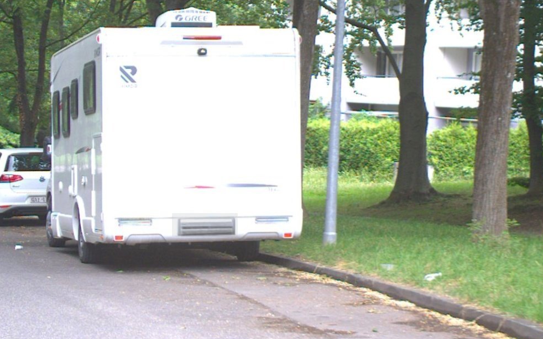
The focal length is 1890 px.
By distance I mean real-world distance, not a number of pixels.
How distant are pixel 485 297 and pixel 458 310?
1.20ft

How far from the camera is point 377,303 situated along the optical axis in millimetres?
17691

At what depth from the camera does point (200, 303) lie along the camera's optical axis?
17690 mm

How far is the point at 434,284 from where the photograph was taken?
17.7 metres

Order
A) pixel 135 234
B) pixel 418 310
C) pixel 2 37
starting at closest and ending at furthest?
pixel 418 310 → pixel 135 234 → pixel 2 37

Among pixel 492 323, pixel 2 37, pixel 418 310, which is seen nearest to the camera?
pixel 492 323

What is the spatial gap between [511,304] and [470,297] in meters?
1.01

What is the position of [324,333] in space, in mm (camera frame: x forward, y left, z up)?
(15050, -421, -1291)

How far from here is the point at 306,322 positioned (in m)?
16.0

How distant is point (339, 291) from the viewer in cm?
1895

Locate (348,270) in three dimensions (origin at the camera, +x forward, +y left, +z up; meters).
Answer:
(20.22, -0.82, -1.07)

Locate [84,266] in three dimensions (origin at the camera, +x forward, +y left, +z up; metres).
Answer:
(22.50, 2.22, -1.16)

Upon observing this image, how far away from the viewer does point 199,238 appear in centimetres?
2128

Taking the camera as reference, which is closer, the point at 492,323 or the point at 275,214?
the point at 492,323

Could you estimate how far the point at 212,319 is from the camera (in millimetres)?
16272

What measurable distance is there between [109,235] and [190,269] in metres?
1.02

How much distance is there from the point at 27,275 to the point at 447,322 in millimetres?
6888

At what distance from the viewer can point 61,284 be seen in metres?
19.6

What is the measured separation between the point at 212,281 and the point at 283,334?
5.34m

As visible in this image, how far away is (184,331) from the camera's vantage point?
1514 centimetres

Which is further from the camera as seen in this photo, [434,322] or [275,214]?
[275,214]

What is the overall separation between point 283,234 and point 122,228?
6.09 feet
